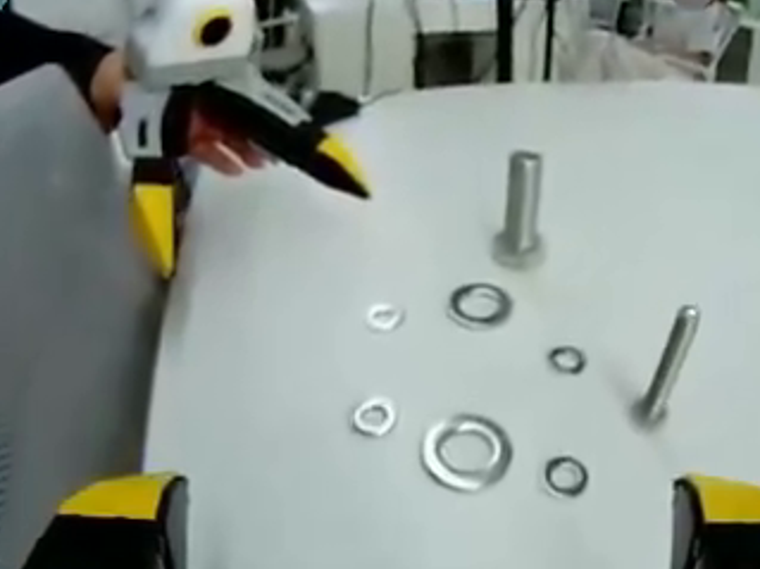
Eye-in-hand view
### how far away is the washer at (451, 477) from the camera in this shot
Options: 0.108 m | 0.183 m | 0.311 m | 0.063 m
0.183 m

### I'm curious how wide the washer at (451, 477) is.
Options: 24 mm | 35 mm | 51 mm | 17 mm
35 mm

